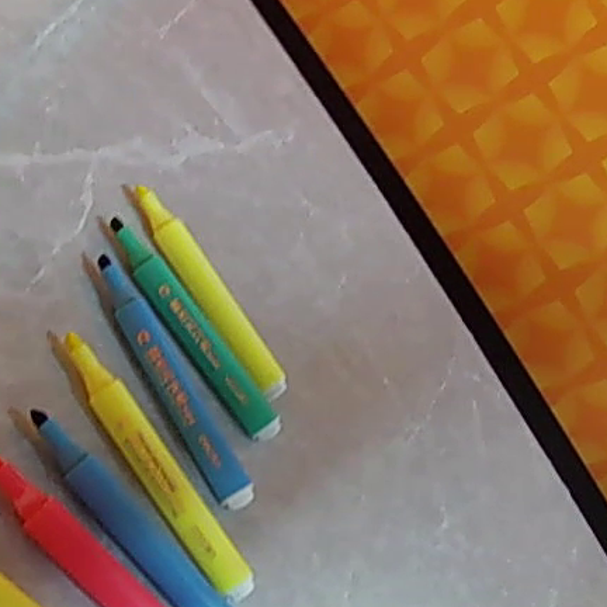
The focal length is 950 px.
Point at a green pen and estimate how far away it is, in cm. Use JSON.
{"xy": [167, 297], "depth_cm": 40.9}
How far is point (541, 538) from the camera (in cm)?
63.4
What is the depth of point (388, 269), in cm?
63.6
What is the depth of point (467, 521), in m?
0.561
